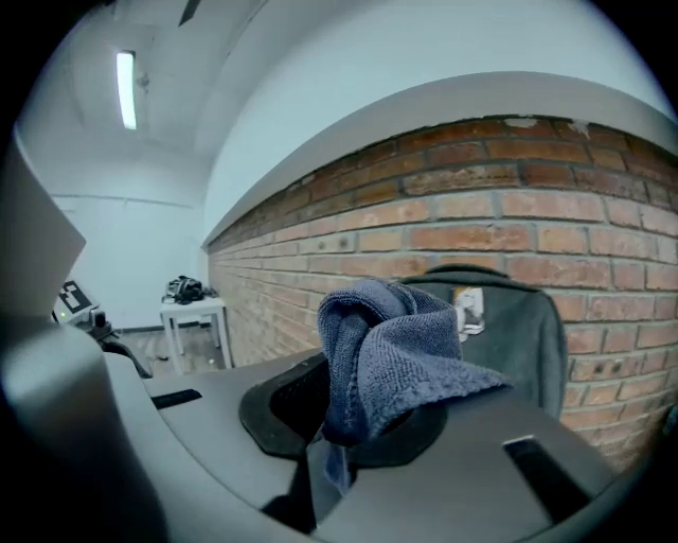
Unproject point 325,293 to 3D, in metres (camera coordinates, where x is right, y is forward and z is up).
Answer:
(-0.060, 0.459, -0.068)

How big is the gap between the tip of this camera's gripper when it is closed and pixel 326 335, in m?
0.020

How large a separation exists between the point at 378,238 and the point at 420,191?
0.134m

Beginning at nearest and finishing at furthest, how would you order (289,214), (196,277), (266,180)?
(266,180) < (289,214) < (196,277)

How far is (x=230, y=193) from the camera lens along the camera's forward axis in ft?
2.391

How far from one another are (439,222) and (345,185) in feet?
0.880

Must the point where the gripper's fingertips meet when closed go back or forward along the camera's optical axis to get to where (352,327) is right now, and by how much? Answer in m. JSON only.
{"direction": "back", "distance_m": 0.019}

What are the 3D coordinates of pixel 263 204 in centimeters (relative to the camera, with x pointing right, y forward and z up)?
(-43.5, 74.9, 34.2)

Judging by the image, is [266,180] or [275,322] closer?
[266,180]

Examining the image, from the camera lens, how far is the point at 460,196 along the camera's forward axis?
0.250 meters

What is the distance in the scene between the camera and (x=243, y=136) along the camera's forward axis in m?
0.695

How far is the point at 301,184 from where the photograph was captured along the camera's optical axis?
541mm

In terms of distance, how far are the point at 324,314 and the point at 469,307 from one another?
0.654 ft

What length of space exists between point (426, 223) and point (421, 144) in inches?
7.32

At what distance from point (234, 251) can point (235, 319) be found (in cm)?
52.6

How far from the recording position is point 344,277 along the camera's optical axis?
418 millimetres

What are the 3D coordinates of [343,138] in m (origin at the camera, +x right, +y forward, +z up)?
(-0.006, 0.299, 0.292)

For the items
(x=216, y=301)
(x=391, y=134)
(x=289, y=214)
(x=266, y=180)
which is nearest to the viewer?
(x=391, y=134)

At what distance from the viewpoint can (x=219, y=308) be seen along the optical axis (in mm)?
1252

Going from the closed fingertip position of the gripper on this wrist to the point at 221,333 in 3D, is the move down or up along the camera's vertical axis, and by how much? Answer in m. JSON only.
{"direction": "down", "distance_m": 0.557}

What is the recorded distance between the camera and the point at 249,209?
2.466ft

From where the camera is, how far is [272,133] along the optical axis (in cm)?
41.6

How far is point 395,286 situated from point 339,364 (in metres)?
0.056

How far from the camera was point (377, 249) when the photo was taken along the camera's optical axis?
0.360 metres

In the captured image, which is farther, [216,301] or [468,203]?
[216,301]

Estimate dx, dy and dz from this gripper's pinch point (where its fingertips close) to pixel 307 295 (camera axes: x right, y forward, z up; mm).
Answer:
(-119, 405, -31)

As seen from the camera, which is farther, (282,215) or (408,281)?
(282,215)
